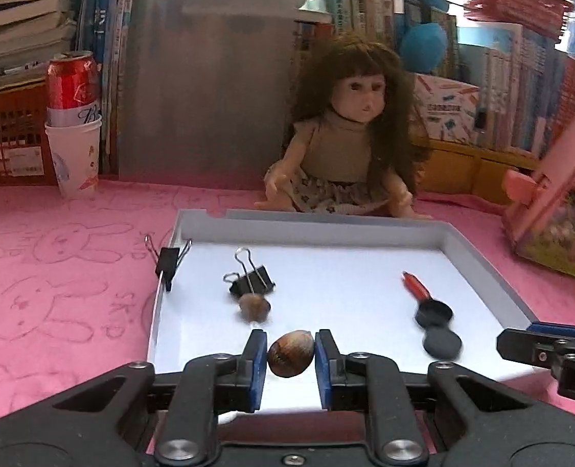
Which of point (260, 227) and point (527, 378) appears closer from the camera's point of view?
point (527, 378)

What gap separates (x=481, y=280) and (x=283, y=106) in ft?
1.077

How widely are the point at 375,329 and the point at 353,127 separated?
252 millimetres

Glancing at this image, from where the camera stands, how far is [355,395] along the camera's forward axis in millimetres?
97

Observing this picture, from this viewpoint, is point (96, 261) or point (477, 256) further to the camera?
point (477, 256)

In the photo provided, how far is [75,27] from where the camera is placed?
1.287ft

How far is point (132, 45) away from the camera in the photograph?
1.425 feet

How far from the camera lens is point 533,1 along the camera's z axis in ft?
1.531

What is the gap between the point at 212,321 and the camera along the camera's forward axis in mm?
275

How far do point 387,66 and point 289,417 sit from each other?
0.373 meters

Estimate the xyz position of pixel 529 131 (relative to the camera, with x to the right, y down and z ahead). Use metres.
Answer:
(0.443, -0.192, 0.581)

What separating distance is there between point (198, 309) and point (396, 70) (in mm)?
337

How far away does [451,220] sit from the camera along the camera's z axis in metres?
0.505

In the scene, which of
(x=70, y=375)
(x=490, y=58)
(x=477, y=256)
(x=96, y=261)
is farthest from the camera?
(x=490, y=58)

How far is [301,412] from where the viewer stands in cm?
18.0

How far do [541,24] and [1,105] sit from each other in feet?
2.859

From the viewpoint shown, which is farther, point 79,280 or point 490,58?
point 490,58

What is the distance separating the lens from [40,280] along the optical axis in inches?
11.31

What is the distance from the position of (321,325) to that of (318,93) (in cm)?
27.5

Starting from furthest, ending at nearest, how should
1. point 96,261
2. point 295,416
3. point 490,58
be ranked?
point 490,58 > point 96,261 > point 295,416

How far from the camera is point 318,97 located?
433 mm

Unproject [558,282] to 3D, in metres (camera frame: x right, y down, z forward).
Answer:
(0.342, 0.059, 0.390)

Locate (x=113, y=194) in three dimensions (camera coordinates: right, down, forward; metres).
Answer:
(-0.221, -0.051, 0.450)
